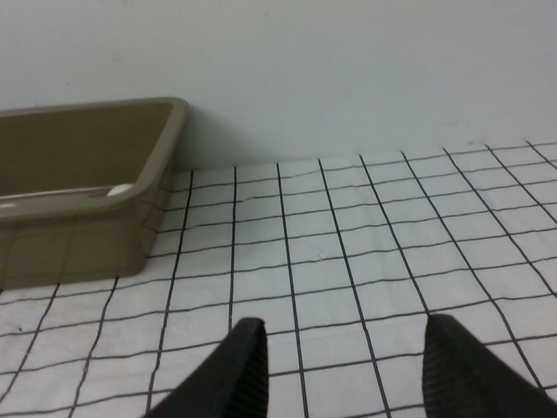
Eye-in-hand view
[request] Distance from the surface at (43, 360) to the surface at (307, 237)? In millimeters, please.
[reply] 224 millimeters
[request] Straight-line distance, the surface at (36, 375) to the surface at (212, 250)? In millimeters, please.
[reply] 165 millimeters
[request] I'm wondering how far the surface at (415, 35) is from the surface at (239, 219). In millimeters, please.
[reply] 258 millimeters
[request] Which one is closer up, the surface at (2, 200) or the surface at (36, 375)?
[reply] The surface at (36, 375)
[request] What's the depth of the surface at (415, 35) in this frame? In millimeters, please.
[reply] 532 millimeters
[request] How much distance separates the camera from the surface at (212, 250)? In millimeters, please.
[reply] 473 millimeters
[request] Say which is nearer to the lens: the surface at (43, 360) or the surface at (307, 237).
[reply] The surface at (43, 360)
